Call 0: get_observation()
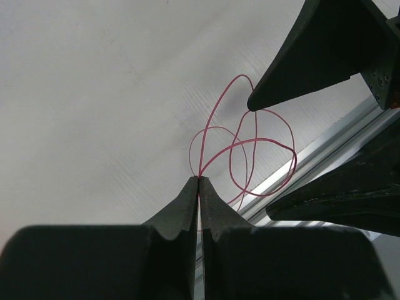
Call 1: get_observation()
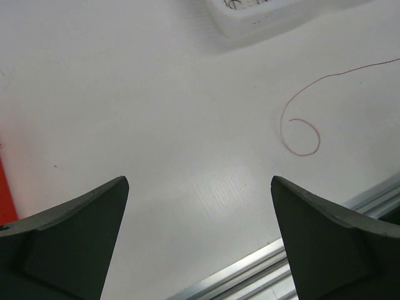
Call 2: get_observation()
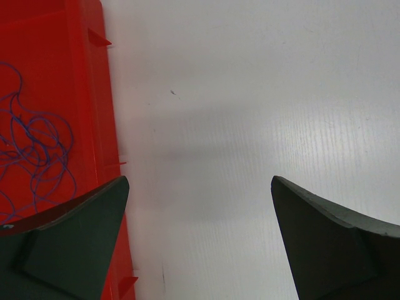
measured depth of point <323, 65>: 10.2 inches
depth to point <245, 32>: 10.8 inches
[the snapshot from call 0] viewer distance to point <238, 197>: 13.4 inches
